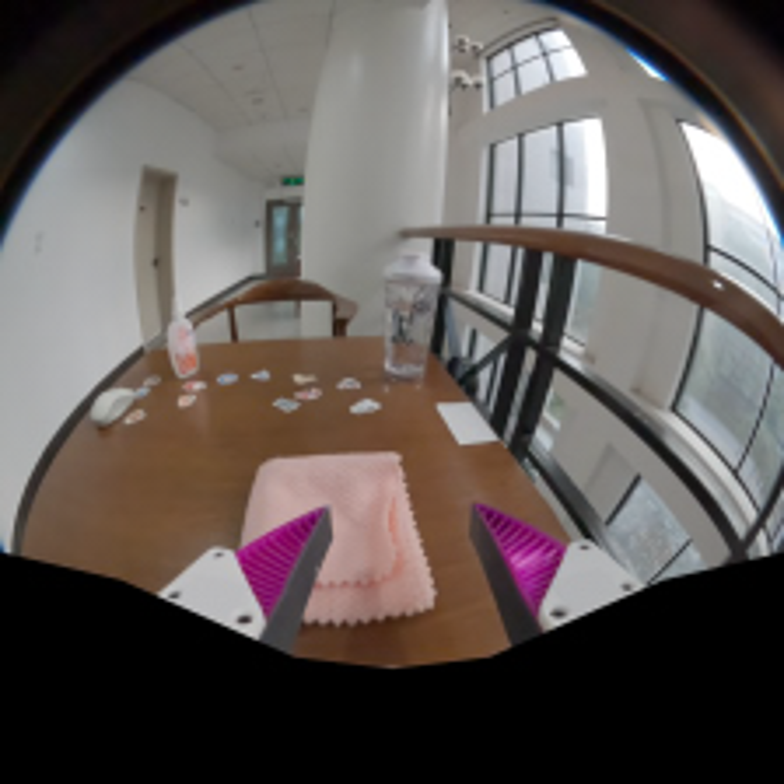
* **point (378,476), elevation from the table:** 0.032 m.
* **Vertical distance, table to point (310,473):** 0.034 m.
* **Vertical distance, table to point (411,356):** 0.052 m.
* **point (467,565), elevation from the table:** 0.000 m.
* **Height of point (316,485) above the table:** 0.028 m.
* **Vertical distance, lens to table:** 0.228 m.
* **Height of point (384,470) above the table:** 0.034 m.
